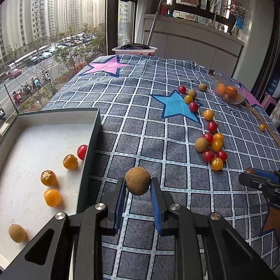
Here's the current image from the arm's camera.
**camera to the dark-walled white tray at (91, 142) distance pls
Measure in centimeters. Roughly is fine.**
That's 17 cm.

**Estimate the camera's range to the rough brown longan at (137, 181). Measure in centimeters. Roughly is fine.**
It's 10 cm away.

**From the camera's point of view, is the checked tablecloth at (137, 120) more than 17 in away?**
no

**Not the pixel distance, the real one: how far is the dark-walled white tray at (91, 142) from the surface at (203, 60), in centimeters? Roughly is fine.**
I get 161 cm.

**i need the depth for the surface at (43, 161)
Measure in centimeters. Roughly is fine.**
That's 17 cm.

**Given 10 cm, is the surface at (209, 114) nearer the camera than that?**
no

